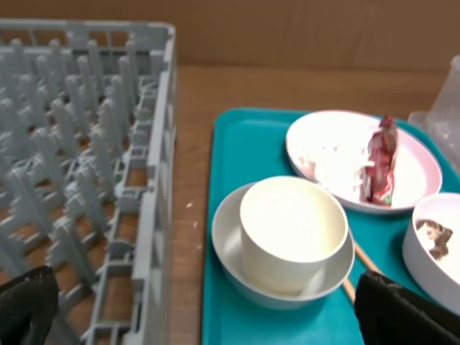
How broad is the cup?
[a] 1.8 cm [b] 7.3 cm [c] 3.6 cm
b
Tell me which of the white dish near (x=329, y=129) and the chopstick near (x=365, y=260) is more distant from the lens.
[a] the white dish [b] the chopstick
a
From this vantage point, how far off is the cup?
[a] 22.0 cm [b] 32.4 cm [c] 15.0 cm [d] 47.6 cm
a
How far do you reckon the chopstick near (x=365, y=260) is from the teal tray near (x=248, y=149)?
[a] 19.4 cm [b] 28.9 cm
a
